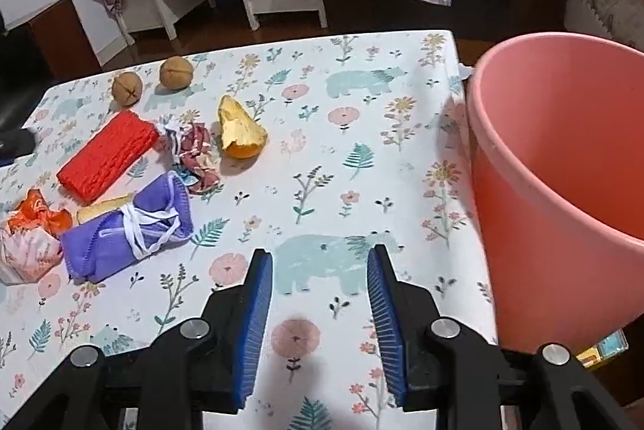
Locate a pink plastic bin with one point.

(610, 187)

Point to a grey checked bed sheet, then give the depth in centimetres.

not in frame

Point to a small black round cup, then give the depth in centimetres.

small black round cup not visible

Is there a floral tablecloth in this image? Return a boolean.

true

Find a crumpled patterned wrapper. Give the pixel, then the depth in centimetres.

(195, 151), 26 cm

